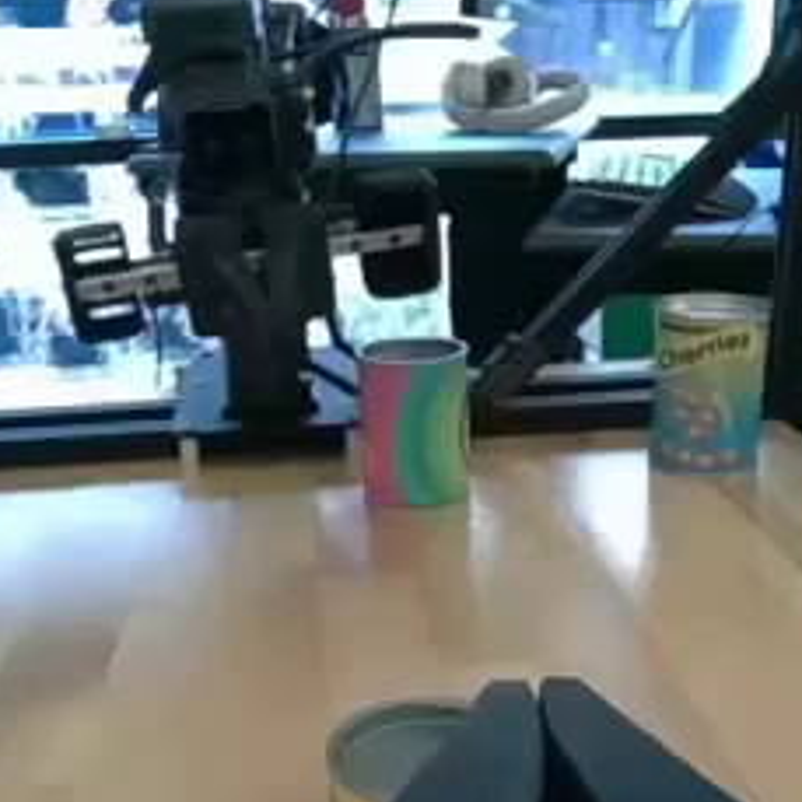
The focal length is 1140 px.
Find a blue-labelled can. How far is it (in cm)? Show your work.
Location: (709, 323)
Edges: (704, 469), (715, 294)
Size in the image = √((715 − 704)² + (469 − 294)²) = 175 px
Physical size ≈ 10.4 cm
Distance from the camera = focal length × physical size / size in the image = 1140 × 10.4 / 175 = 67.7 cm
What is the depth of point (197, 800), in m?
0.402
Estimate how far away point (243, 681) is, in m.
0.478
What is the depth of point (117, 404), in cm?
80.2
